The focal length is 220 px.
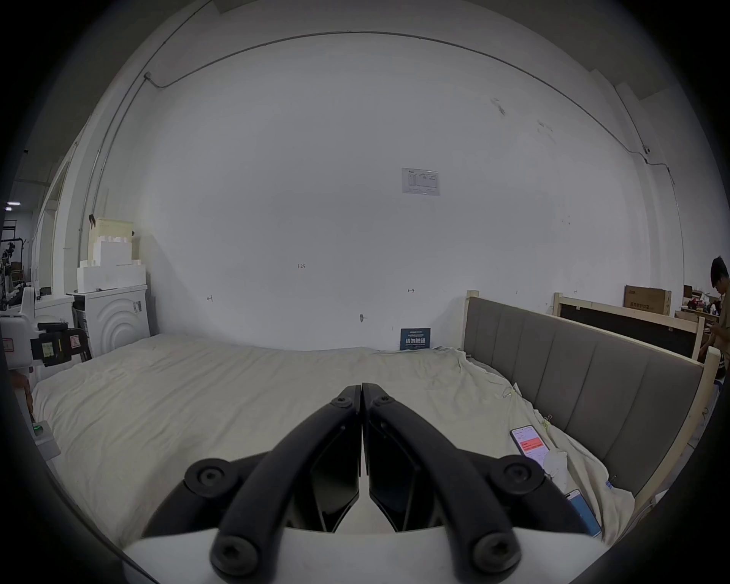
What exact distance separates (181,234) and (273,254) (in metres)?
0.789

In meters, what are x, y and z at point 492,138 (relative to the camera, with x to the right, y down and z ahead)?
(0.887, -1.077, 1.086)

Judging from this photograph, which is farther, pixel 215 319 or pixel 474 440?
pixel 215 319

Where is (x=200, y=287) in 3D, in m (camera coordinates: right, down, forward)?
(-1.085, -0.036, 1.153)

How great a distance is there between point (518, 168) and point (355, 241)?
1.281m

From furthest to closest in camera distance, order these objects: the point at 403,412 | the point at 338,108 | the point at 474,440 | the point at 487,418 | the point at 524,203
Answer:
the point at 524,203 > the point at 338,108 > the point at 487,418 > the point at 474,440 > the point at 403,412

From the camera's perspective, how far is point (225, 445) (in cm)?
37.6

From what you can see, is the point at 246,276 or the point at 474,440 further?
the point at 246,276

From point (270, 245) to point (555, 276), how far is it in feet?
6.410

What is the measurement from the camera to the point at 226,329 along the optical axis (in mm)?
1179

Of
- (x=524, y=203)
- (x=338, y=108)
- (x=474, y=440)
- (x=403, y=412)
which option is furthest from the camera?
(x=524, y=203)

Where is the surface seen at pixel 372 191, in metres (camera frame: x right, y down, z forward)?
(0.042, -0.567, 1.122)

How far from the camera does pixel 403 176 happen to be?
3.661ft

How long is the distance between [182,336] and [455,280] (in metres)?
1.792

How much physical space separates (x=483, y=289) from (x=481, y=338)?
40.2 centimetres

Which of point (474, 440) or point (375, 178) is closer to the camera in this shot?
point (474, 440)

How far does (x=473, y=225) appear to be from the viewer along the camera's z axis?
114.9cm

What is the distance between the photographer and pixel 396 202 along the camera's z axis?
1131mm

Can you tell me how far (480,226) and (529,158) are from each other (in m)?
0.808

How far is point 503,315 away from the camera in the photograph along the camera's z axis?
74.6cm

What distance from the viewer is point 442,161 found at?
1108mm

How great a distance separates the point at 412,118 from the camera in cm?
107.2

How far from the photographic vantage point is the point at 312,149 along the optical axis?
1.087 meters
